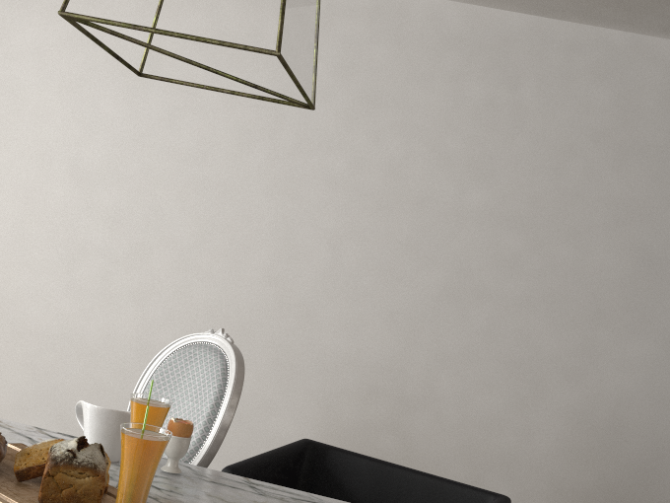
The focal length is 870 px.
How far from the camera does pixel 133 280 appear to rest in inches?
161

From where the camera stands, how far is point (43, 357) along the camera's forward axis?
4.13 m

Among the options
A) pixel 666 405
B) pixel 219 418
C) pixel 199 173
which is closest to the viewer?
pixel 219 418

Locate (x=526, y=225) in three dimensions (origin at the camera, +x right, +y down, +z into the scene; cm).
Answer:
(85, -12, 389)

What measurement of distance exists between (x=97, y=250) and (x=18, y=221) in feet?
1.35

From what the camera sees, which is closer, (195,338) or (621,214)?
(195,338)

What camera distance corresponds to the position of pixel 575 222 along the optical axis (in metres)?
3.86

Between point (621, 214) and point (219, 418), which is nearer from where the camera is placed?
point (219, 418)

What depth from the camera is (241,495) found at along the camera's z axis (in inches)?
62.5

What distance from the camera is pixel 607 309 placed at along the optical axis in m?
3.82

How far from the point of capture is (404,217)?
13.0 ft

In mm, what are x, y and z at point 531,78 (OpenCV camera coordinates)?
(879, -772, 3932)

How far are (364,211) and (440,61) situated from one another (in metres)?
0.76

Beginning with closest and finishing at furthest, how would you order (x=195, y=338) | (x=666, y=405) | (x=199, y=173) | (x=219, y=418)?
(x=219, y=418), (x=195, y=338), (x=666, y=405), (x=199, y=173)

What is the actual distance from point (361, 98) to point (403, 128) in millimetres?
241

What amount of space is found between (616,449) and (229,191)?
2088mm

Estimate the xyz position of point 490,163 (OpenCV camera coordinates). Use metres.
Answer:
(0.70, -0.39, 3.93)

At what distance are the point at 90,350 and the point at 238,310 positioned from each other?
735 millimetres

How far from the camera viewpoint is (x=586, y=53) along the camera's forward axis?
3909 mm

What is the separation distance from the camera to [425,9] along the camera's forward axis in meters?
4.02

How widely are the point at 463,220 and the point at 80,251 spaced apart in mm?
1794

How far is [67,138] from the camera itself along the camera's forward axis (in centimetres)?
419
